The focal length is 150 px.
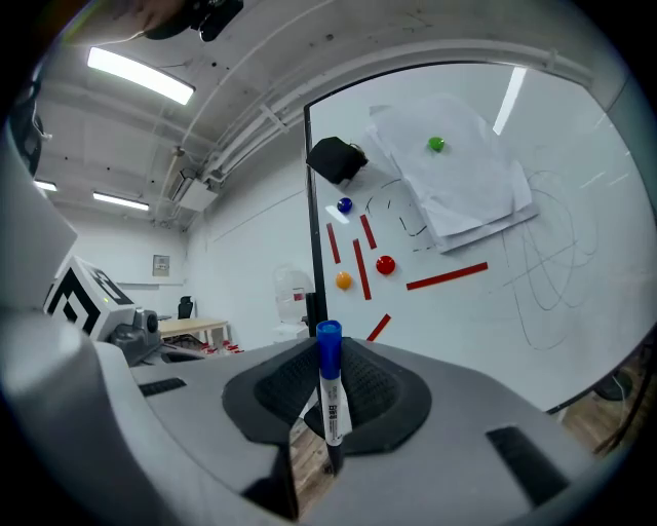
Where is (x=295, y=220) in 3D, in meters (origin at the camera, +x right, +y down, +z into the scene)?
(-0.366, -0.434, 1.554)

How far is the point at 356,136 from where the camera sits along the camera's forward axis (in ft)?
0.933

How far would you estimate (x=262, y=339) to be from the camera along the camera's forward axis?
163.5 cm

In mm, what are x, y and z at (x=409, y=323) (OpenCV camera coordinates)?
(122, 95, 217)

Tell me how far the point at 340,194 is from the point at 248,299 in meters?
1.936

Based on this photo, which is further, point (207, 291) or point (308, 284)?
point (207, 291)

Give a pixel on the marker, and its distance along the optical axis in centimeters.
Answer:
(332, 396), 10.2 centimeters

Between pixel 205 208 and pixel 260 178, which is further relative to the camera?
pixel 205 208

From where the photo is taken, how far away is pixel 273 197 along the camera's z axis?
1.762 meters

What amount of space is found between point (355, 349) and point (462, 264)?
0.214m

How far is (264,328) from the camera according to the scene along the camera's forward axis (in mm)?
1626

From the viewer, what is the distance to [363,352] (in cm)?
8.0

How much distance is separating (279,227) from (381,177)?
5.119ft

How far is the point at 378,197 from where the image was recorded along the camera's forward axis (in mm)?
256

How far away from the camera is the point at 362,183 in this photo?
0.271 m

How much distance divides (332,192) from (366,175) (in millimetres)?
77

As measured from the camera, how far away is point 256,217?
189.0 cm

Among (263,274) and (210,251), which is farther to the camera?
(210,251)
